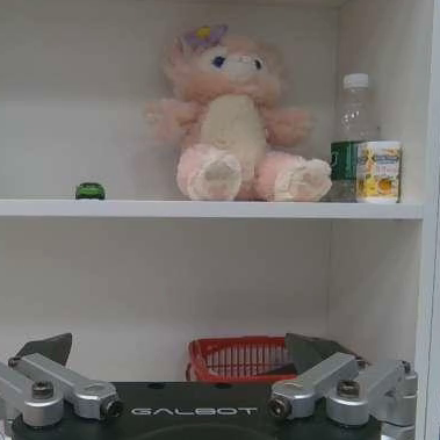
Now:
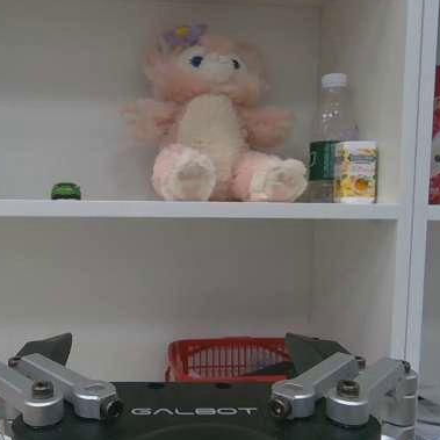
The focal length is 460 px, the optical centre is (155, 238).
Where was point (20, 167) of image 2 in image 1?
[40, 167]
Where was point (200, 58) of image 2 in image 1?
[222, 59]
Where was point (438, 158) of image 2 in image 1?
out of view
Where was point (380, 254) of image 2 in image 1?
[403, 254]
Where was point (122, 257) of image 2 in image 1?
[141, 256]
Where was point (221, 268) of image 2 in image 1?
[239, 268]
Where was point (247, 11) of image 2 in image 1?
[266, 11]
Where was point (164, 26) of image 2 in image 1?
[183, 26]
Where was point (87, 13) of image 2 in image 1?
[107, 13]
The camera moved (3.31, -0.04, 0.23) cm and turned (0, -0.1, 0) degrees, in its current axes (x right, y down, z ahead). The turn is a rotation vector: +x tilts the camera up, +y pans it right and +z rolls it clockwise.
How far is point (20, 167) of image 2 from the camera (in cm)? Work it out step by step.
Match in image 1: (40, 167)
Lens distortion: small
Without the rotation = (40, 167) rotated by (0, 0.1, 0) degrees = (41, 167)
Shift in x = 41 - 20 = 21 px
Pixels from centre = 41 - 155 = -114 px
Depth = (focal length · move right - pixels from centre · move ahead) / shift = (460 · 3.31 - (-114) · 0.23) / 21 = (1522.6 - (-26.22)) / 21 = 1548.82 / 21 = 73.8 cm
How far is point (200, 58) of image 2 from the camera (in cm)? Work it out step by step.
Match in image 1: (222, 59)
Lens distortion: small
Without the rotation = (222, 59) rotated by (0, 0.1, 0) degrees = (223, 59)
Shift in x = 223 - 200 = 23 px
Pixels from centre = 223 - 155 = 68 px
Depth = (focal length · move right - pixels from centre · move ahead) / shift = (460 · 3.31 - 68 · 0.23) / 23 = (1522.6 - 15.64) / 23 = 1506.96 / 23 = 65.5 cm
